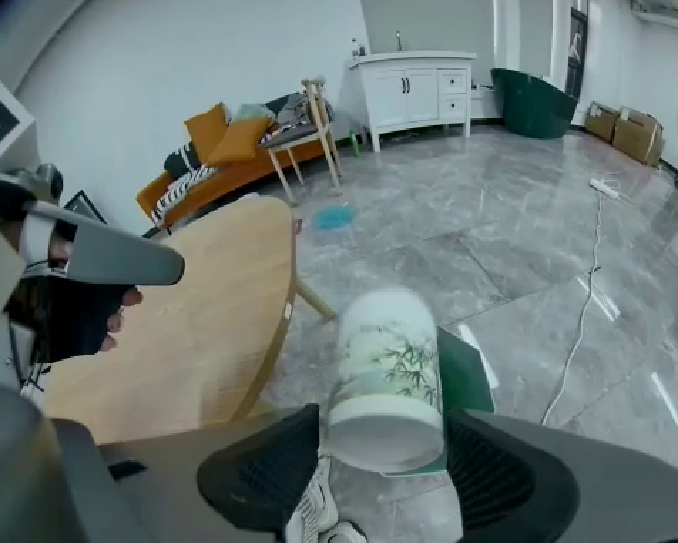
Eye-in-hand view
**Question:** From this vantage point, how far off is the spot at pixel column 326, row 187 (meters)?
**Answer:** 1.489

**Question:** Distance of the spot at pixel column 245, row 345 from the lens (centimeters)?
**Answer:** 17.4

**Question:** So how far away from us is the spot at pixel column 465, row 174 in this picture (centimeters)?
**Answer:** 117.9

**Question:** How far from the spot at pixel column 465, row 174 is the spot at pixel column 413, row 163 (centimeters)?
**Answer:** 40.4

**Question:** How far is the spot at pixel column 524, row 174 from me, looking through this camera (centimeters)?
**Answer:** 105.7

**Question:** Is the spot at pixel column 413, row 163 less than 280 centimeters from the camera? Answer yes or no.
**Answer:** Yes

